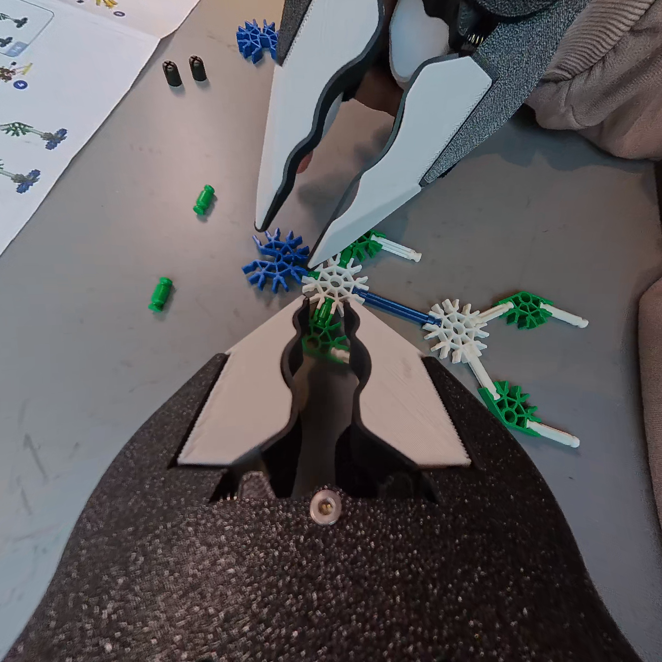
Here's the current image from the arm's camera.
### Which is nearest the camera out of the spot at pixel [464, 8] and the spot at pixel [654, 638]?
Should be the spot at pixel [464, 8].

### Quick one: depth of the spot at pixel [581, 247]? Give it in millimetres.
Its depth is about 201 mm.

### The spot at pixel [17, 270] or the spot at pixel [615, 258]: which one is farther away from the camera?
I think the spot at pixel [615, 258].

### Depth of the spot at pixel [127, 83] from the viewer? Give it in millimetres.
Its depth is about 177 mm.

### What's the range from the camera to the spot at pixel [149, 229]? Give it in millimetres.
Close to 155 mm.

